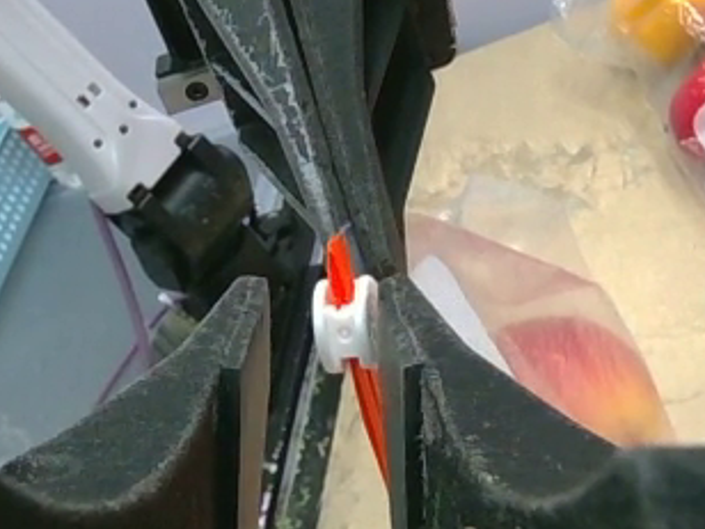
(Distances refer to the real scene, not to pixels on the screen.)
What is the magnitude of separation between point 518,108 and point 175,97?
489mm

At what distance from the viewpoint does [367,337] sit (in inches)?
6.30

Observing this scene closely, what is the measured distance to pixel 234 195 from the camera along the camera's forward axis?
0.591 meters

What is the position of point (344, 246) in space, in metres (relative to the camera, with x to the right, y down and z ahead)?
(-0.002, -0.004, 0.170)

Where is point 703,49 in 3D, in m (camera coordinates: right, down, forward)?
(0.207, -0.127, 0.526)

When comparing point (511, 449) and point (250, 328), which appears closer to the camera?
point (511, 449)

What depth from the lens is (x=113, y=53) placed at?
0.877 metres

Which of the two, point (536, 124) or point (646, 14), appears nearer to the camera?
point (646, 14)

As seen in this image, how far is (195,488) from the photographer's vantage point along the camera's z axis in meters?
0.073

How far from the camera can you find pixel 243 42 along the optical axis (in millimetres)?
173

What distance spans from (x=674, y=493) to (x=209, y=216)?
21.94 inches

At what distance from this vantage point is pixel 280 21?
0.569ft

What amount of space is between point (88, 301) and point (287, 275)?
0.249m

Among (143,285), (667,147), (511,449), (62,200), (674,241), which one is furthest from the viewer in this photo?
(62,200)

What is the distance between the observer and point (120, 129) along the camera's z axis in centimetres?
54.6

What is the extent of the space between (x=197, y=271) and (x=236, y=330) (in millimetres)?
481

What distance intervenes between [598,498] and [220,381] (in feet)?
0.205

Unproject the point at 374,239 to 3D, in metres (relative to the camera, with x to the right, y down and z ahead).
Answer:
(0.004, -0.005, 0.170)

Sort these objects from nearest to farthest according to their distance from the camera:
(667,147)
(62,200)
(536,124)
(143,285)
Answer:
(667,147)
(536,124)
(143,285)
(62,200)

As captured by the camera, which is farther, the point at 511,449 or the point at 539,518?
the point at 511,449

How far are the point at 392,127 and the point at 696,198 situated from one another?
1.254 feet

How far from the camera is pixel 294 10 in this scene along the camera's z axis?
0.569ft

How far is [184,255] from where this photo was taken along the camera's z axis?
57.4cm
